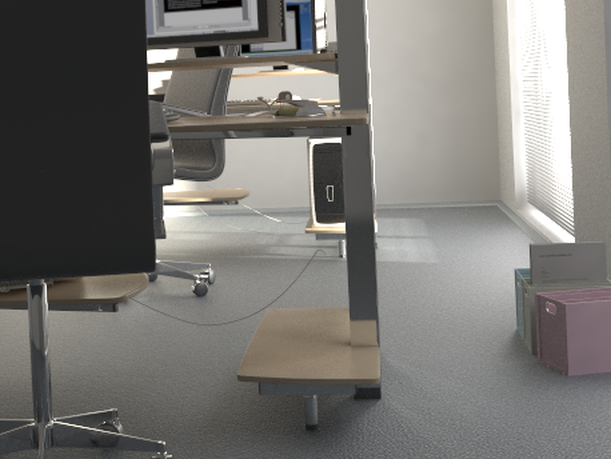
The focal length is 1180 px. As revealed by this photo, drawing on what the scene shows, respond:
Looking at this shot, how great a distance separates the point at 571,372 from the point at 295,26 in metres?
3.15

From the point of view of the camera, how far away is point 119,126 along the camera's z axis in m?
2.23

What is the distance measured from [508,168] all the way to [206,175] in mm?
2898

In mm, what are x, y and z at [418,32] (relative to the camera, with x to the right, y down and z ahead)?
(720, -1259, 7573)

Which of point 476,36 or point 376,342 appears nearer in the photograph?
point 376,342

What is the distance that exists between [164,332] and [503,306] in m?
1.20

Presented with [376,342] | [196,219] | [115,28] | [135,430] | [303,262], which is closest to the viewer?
[115,28]

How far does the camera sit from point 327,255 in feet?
18.7

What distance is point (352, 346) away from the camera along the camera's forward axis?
3.09 metres

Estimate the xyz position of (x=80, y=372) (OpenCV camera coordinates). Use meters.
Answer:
(-0.66, 0.42, 3.48)

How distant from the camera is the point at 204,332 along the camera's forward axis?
3998mm

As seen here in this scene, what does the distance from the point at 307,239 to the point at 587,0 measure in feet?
8.03

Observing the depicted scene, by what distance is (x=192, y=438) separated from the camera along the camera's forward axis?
110 inches

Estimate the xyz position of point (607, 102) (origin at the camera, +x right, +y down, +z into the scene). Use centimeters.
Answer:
(100, -43, 403)

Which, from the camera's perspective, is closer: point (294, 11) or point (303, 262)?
point (303, 262)

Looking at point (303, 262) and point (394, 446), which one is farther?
point (303, 262)

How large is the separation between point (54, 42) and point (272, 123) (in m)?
0.62

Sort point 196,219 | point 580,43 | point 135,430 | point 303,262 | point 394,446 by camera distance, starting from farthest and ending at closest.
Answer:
point 196,219 → point 303,262 → point 580,43 → point 135,430 → point 394,446

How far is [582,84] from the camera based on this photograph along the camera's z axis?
4485 mm

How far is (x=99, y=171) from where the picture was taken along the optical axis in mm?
2242

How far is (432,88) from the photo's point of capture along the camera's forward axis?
7.61m

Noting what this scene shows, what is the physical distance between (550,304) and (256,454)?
111 cm

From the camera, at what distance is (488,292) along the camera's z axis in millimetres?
4564
